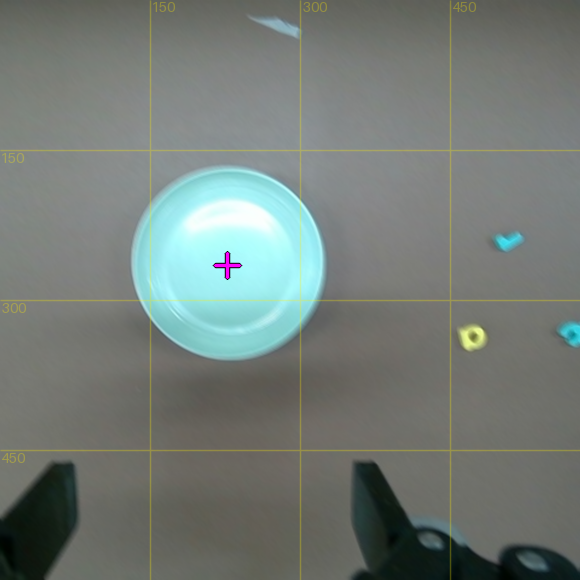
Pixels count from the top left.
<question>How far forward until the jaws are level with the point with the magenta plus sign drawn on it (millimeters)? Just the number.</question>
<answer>344</answer>
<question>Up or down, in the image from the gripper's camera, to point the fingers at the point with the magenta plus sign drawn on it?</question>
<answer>up</answer>
